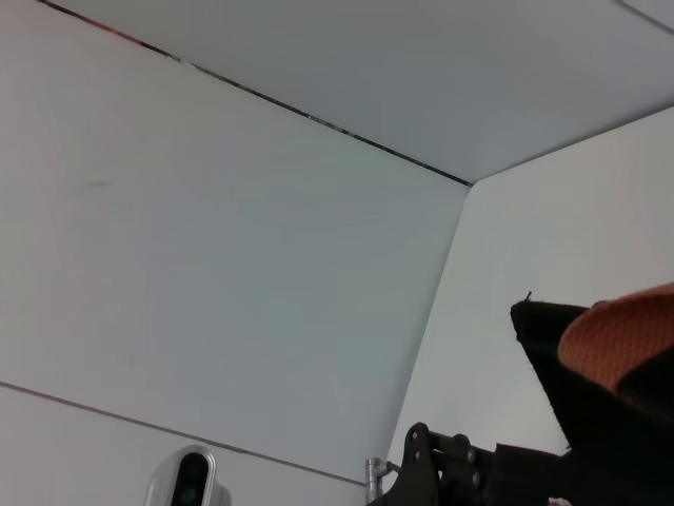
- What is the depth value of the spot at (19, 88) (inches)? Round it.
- It's roughly 27 inches from the lens.
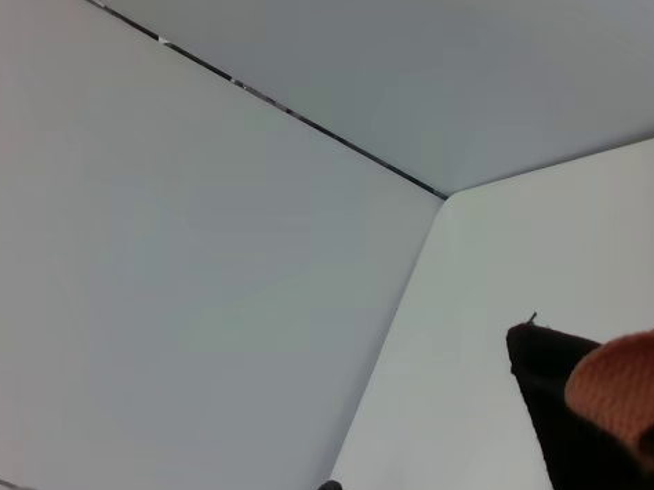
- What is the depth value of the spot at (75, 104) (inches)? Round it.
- It's roughly 29 inches from the lens.
